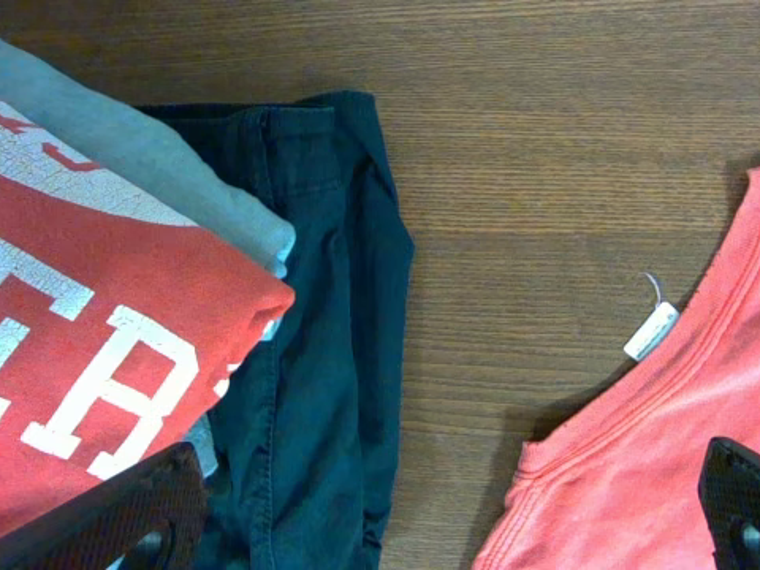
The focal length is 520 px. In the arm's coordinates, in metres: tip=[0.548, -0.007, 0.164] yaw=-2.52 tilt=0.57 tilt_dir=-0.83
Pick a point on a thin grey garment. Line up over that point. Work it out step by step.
Thin grey garment: at (108, 132)
Spot straight below the gripper: (480, 391)
Gap right in the picture ≈ -0.144 m
Gap up in the picture ≈ 0.104 m
Picture right, in the arm's axes = (cos(yaw), sin(yaw)) = (cos(-2.52), sin(-2.52)) = (-0.813, -0.582)
Picture up, in the arm's axes = (-sin(yaw), cos(yaw)) = (0.582, -0.813)
Move = gap right × picture right + gap up × picture up = -0.144 × (-0.813, -0.582) + 0.104 × (0.582, -0.813) = (0.178, -0.001) m
Goal = tip + move = (0.548, -0.007) + (0.178, -0.001) = (0.726, -0.008) m
Length of the move = √(0.178² + (-0.001)²) = 0.178 m
Lined up already (within 0.02 m)? 0.178 ≥ 0.02, so no
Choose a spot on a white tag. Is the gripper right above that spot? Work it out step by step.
White tag: at (661, 322)
Spot straight below the gripper: (480, 391)
Gap right in the picture ≈ 0.089 m
Gap up in the picture ≈ 0.035 m
Picture right, in the arm's axes = (cos(yaw), sin(yaw)) = (cos(-2.52), sin(-2.52)) = (-0.813, -0.582)
Picture up, in the arm's axes = (-sin(yaw), cos(yaw)) = (0.582, -0.813)
Move = gap right × picture right + gap up × picture up = 0.089 × (-0.813, -0.582) + 0.035 × (0.582, -0.813) = (-0.052, -0.080) m
Goal = tip + move = (0.548, -0.007) + (-0.052, -0.080) = (0.496, -0.087) m
Length of the move = √((-0.052)² + (-0.080)²) = 0.095 m
Lined up (within 0.02 m)? 0.095 ≥ 0.02, so no
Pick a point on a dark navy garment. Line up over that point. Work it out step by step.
Dark navy garment: at (304, 417)
Spot straight below the gripper: (480, 391)
Gap right in the picture ≈ -0.075 m
Gap up in the picture ≈ -0.009 m
Picture right, in the arm's axes = (cos(yaw), sin(yaw)) = (cos(-2.52), sin(-2.52)) = (-0.813, -0.582)
Picture up, in the arm's axes = (-sin(yaw), cos(yaw)) = (0.582, -0.813)
Move = gap right × picture right + gap up × picture up = -0.075 × (-0.813, -0.582) + (-0.009) × (0.582, -0.813) = (0.056, 0.051) m
Goal = tip + move = (0.548, -0.007) + (0.056, 0.051) = (0.604, 0.044) m
Length of the move = √(0.056² + 0.051²) = 0.076 m
Lined up already (within 0.02 m)? 0.076 ≥ 0.02, so no
